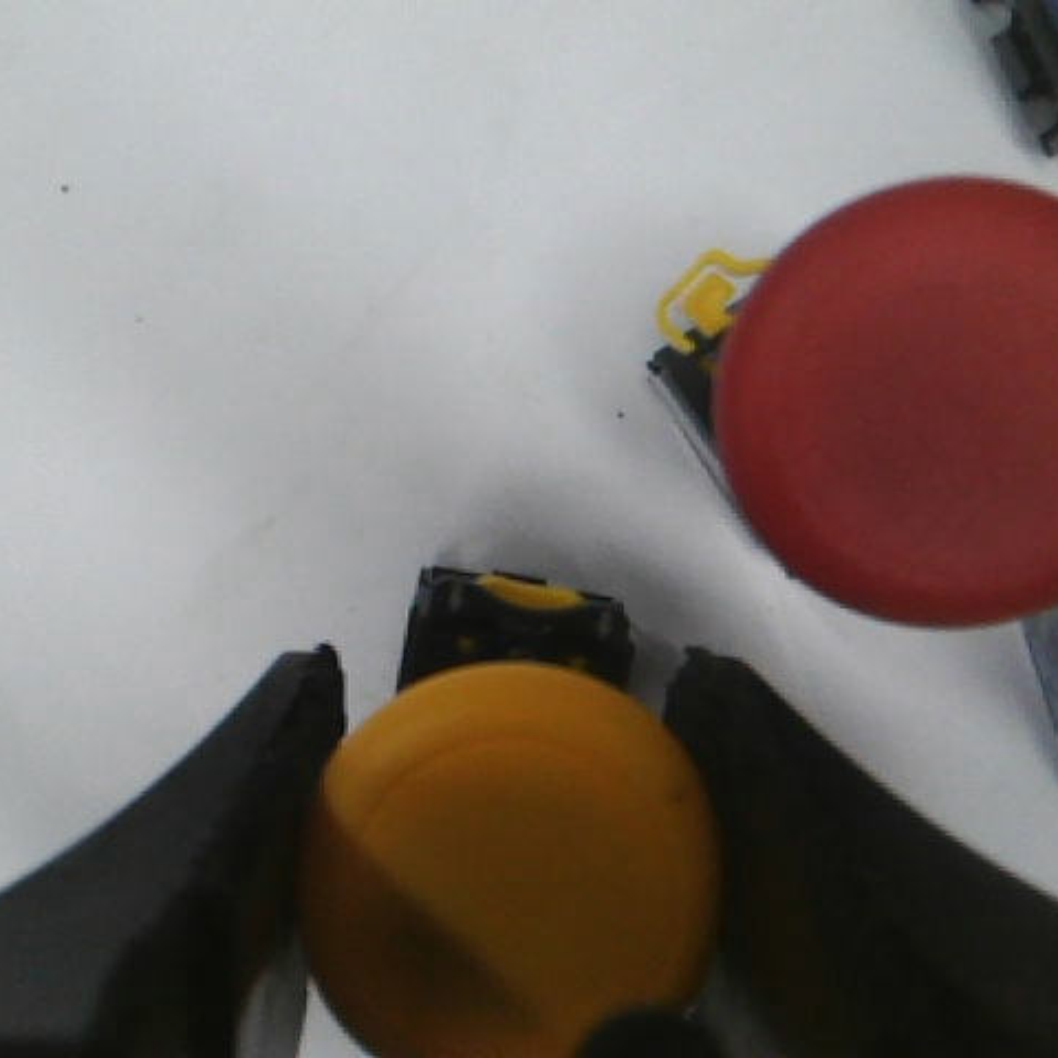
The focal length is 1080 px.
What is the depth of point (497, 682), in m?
0.101
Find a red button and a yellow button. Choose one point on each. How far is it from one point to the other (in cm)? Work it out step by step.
Red button: pixel (953, 386), depth ≈ 9.0 cm
Yellow button: pixel (512, 876), depth ≈ 9.4 cm
Gap across the image ≈ 5.6 cm
Depth gap = 9.4 − 9.0 = 0.4 cm
Total distance = √(gap across the image² + depth gap²) = √(5.6² + 0.4²) = 5.6 cm
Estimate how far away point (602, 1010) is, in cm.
9.3
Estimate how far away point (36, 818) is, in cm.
17.6
